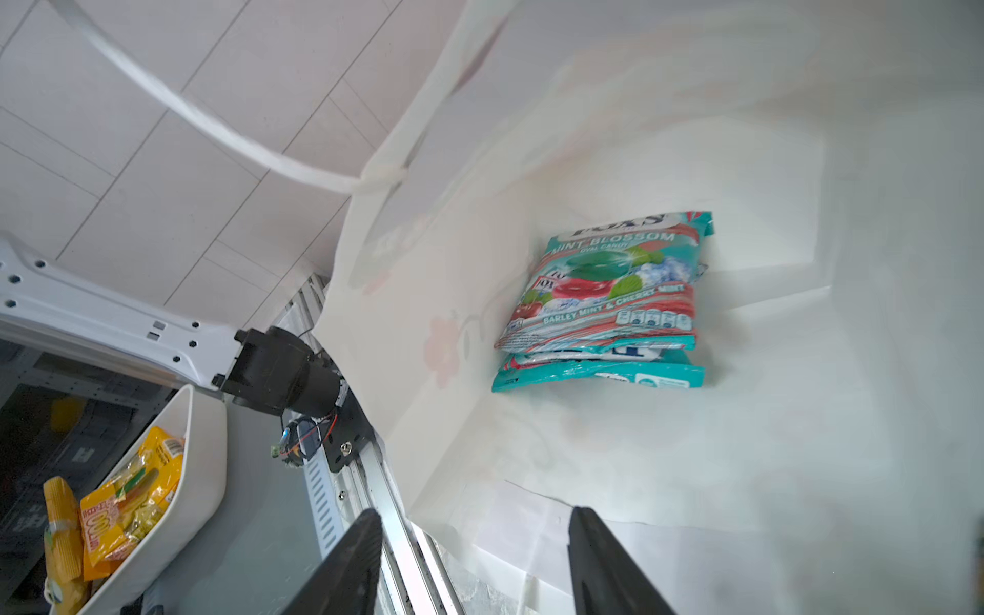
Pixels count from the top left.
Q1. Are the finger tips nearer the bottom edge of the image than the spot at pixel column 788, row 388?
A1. yes

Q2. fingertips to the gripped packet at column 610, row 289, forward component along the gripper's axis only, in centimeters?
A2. 17.9 cm

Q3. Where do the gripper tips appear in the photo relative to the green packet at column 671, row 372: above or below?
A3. below

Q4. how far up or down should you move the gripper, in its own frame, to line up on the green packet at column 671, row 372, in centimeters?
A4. down by 2.7 cm

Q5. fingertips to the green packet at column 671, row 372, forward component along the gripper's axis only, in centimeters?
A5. 11.3 cm

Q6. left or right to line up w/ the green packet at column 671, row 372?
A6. right

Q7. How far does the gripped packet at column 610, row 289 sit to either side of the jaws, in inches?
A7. right by 4.1 in

